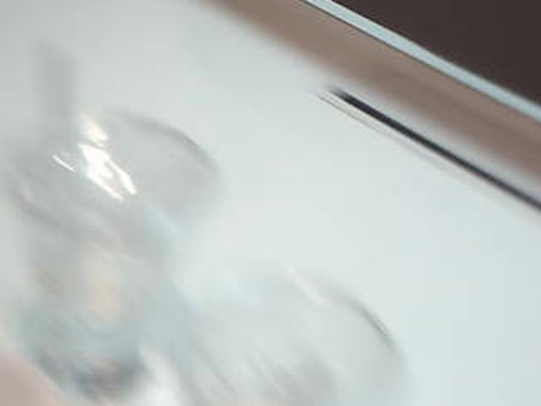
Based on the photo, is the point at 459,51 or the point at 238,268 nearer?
the point at 238,268

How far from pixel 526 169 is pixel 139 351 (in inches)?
16.30

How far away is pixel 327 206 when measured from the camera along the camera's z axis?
1.974 feet

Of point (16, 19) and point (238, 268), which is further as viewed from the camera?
point (16, 19)

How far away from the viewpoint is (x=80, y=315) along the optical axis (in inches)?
14.52

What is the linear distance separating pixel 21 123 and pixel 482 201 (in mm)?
385

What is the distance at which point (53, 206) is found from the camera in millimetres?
336

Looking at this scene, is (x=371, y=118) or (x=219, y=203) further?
(x=371, y=118)

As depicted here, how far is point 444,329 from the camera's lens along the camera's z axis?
0.511 meters

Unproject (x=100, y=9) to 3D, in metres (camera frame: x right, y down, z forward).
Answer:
(-0.179, -0.203, 0.813)

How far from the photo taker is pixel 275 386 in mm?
389

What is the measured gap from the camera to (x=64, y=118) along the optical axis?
64.3cm

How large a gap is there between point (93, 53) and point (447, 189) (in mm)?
357

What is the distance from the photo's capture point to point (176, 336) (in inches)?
18.66

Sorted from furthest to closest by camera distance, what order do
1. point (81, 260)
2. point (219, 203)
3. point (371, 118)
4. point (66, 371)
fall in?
point (371, 118) → point (219, 203) → point (66, 371) → point (81, 260)

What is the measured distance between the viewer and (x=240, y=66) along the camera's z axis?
2.500ft

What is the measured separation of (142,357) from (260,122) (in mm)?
299

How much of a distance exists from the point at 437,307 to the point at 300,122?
0.239 meters

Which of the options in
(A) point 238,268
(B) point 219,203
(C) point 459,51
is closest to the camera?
(A) point 238,268

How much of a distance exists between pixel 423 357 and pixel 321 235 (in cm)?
12.8

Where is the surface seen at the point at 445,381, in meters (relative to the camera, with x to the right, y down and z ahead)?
(0.109, 0.111, 0.474)

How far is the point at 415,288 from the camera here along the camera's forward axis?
54.0cm

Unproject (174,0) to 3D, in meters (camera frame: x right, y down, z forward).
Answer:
(-0.106, -0.223, 0.855)
